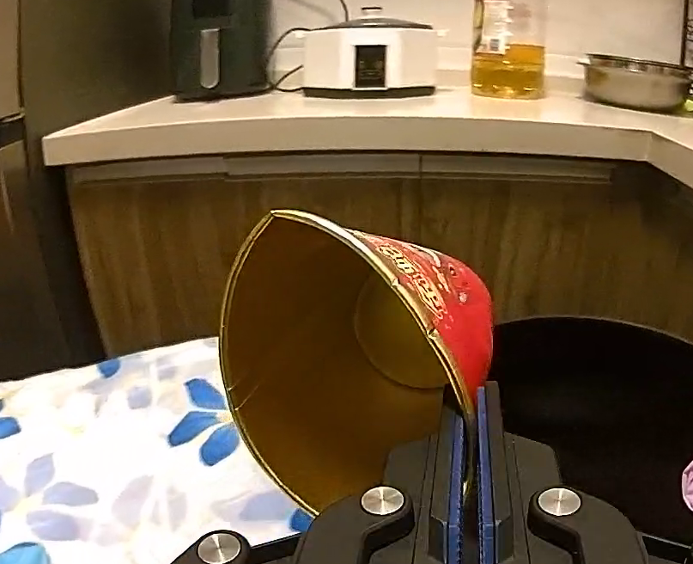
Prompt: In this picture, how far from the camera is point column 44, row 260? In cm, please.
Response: 79.7 cm

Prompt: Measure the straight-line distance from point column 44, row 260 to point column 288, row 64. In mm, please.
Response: 697 mm

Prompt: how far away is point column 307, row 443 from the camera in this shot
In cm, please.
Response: 15.4 cm

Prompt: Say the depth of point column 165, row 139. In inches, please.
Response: 29.4 in

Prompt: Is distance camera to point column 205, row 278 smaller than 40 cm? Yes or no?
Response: no

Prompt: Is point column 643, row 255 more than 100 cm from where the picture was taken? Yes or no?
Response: no

